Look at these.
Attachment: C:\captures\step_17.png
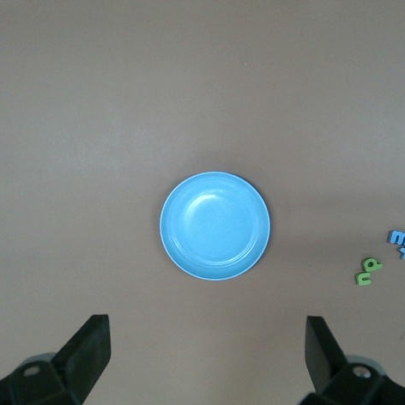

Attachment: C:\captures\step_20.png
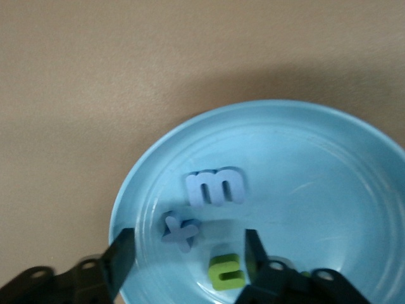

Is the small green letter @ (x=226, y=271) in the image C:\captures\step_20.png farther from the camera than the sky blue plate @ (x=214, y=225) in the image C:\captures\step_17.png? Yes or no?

no

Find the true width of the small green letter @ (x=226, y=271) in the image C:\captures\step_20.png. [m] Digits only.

0.022

